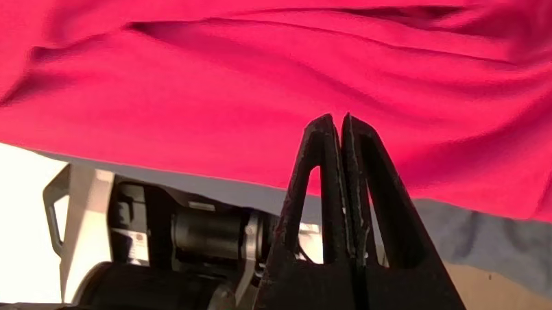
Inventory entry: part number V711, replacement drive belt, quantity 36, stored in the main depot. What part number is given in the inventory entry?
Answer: Part number V711
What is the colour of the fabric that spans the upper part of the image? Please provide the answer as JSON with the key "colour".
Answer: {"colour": "red"}
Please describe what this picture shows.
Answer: The picture shows a black two-fingered gripper in front of a wrinkled piece of red fabric, with a grey surface beneath the fabric and dark mechanical equipment at the lower left.
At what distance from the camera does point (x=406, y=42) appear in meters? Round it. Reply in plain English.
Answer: About 0.21 m from the camera.
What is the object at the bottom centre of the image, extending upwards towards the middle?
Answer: It is a black gripper with two pointed fingers.
